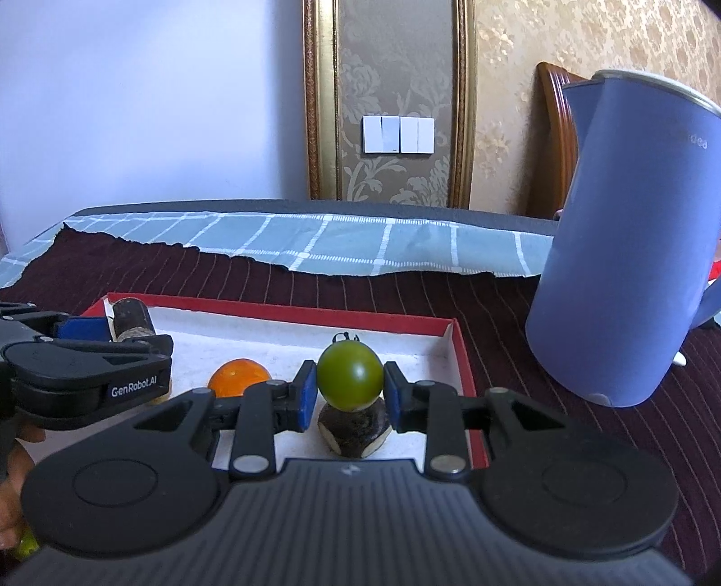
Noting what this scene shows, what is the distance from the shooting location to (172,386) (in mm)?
216

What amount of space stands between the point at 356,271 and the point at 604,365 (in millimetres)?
263

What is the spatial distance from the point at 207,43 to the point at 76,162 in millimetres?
548

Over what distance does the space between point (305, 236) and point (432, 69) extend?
1.834ft

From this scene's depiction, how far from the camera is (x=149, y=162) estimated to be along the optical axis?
2.571ft

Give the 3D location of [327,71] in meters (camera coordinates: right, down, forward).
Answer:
(-0.048, -0.472, 0.634)

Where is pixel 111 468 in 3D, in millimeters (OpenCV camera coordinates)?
(-46, 35, 45)

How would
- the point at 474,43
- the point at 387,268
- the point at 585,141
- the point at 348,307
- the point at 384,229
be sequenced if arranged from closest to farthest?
the point at 585,141 → the point at 348,307 → the point at 387,268 → the point at 384,229 → the point at 474,43

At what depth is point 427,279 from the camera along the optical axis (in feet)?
1.08

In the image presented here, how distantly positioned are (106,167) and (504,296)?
105.4 centimetres

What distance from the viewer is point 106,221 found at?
567mm

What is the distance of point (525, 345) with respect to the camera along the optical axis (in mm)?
252

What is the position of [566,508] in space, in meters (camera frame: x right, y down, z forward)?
(0.036, 0.037, 0.038)

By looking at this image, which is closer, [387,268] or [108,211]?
[387,268]

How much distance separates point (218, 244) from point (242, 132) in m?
0.50

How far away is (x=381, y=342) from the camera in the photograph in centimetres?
24.6

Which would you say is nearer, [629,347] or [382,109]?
[629,347]

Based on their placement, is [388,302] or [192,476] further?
[388,302]

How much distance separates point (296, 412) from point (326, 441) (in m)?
0.10

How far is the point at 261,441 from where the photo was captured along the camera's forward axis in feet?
0.21

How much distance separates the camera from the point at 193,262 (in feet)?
1.27

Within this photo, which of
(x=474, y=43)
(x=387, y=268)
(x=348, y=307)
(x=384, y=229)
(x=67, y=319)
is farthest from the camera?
(x=474, y=43)

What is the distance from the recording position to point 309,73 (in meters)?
0.64
